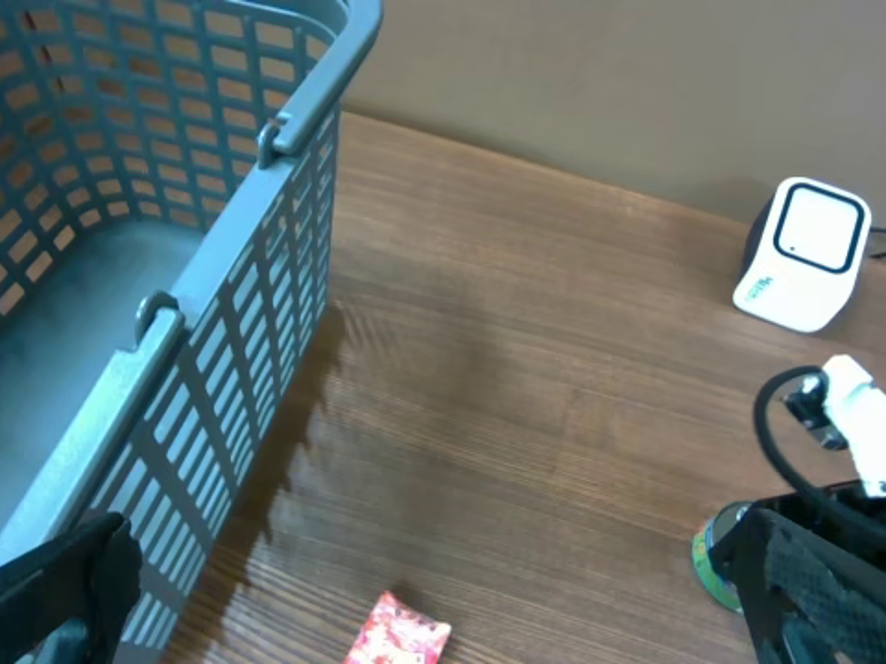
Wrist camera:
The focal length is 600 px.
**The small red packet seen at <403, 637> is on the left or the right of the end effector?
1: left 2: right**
1

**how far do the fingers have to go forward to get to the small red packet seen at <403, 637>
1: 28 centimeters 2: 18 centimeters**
2

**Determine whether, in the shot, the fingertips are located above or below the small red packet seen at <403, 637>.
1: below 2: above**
2

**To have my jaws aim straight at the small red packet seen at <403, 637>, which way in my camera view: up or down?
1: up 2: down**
2

